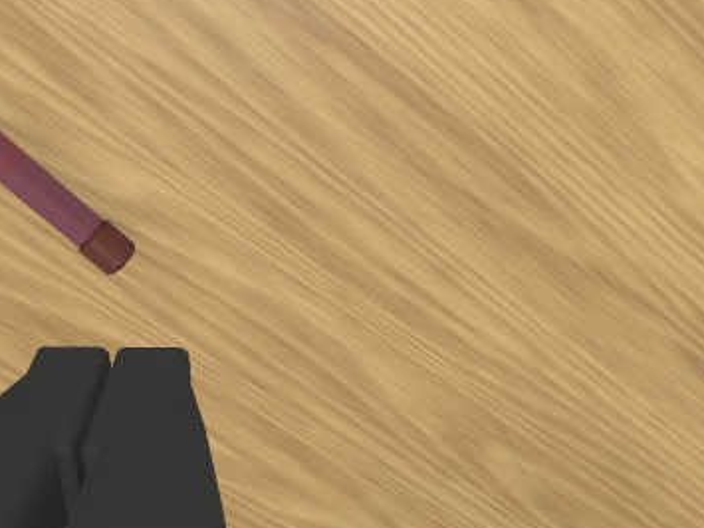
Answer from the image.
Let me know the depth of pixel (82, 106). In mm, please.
171 mm
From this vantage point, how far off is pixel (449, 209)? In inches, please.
7.3 in
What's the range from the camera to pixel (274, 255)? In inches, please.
7.4 in
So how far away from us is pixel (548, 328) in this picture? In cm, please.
20.1 cm
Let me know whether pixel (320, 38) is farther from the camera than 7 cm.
yes
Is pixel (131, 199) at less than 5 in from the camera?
no
